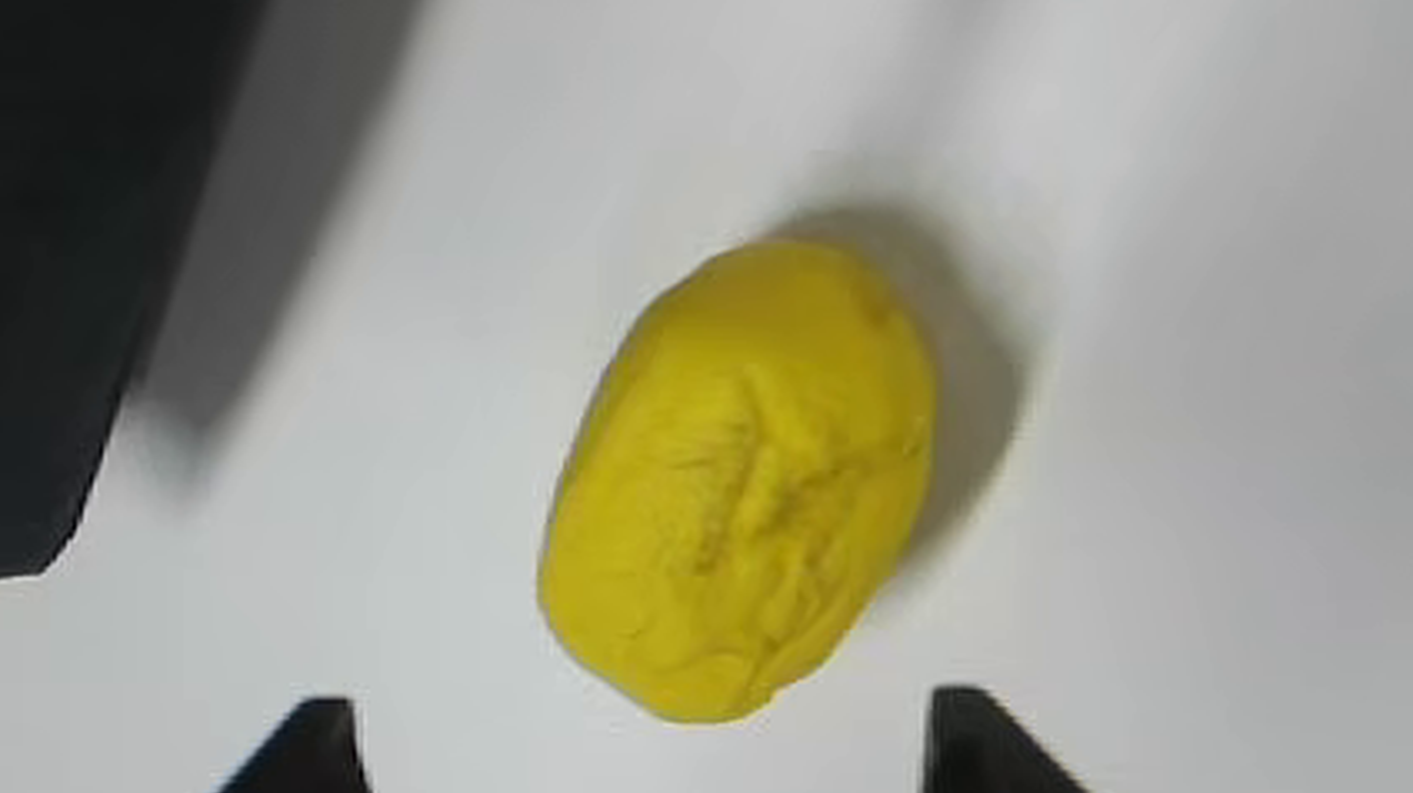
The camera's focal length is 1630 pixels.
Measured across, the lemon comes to 43 millimeters.
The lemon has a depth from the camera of 196 millimeters.
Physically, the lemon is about 64 millimeters in length.
